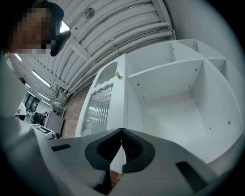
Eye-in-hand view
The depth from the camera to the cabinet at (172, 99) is 32 centimeters.
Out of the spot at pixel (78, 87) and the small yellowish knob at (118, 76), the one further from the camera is the spot at pixel (78, 87).
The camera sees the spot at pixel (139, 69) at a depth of 51 centimeters.
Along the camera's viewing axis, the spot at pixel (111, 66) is 43 centimeters out.
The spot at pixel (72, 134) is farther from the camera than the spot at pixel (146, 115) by 46 centimeters.
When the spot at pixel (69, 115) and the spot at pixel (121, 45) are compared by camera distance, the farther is the spot at pixel (69, 115).
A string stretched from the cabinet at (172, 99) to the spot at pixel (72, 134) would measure 156 centimeters.
